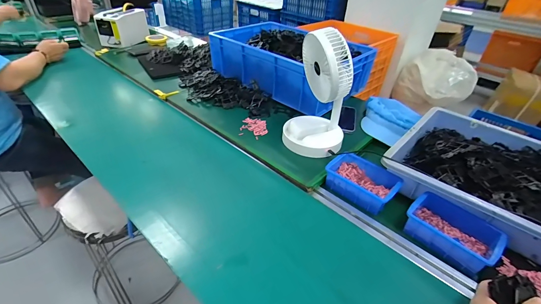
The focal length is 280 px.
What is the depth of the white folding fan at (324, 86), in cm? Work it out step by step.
Edge pixels: (337, 28), (306, 157)
Real span ≈ 32.6 cm
Span in the image = sqrt((337 - 306)^2 + (157 - 28)^2) = 133 px
Distance from the camera = focal length * real span / span in the image = 280 * 32.6 / 133 = 68.6 cm
